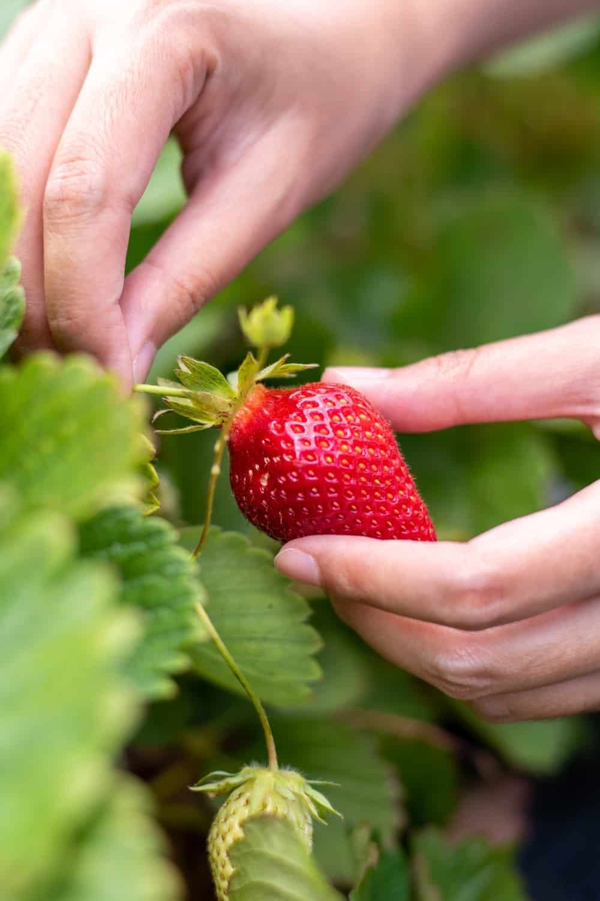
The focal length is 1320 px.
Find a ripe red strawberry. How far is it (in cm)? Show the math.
Pixel: (321, 467)
Edge pixels: (233, 423), (432, 526)
Span in the image = √((432 - 233)² + (526 - 423)²) = 224 px
Actual span ≈ 4.2 cm
Depth = focal length · actual span / span in the image = 1320 · 4.2 / 224 = 24.8 cm
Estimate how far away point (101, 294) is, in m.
0.242
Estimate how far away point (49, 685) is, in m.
0.148
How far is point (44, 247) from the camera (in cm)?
24.6
